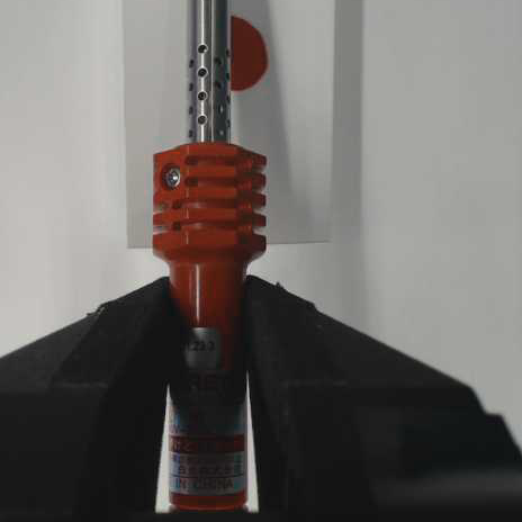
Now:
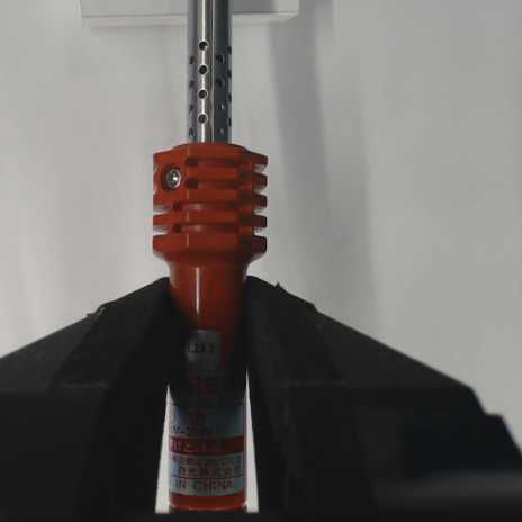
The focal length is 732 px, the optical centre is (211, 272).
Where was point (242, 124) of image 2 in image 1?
hidden
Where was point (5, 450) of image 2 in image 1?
on the gripper
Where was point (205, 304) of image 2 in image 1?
moved
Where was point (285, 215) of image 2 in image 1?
hidden
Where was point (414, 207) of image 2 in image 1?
hidden
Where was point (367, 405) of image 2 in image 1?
on the gripper
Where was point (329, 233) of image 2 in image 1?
hidden
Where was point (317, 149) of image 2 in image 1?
hidden
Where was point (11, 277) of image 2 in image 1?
hidden
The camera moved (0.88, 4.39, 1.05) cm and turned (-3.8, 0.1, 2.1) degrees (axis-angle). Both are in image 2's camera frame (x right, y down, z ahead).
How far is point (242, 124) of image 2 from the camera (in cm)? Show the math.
Match in image 1: hidden, so can't triangulate
Estimated depth ≈ 20.5 cm
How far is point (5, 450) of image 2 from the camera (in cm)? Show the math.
Match in image 1: it moves with the camera, so can't triangulate
Estimated depth ≈ 7.1 cm
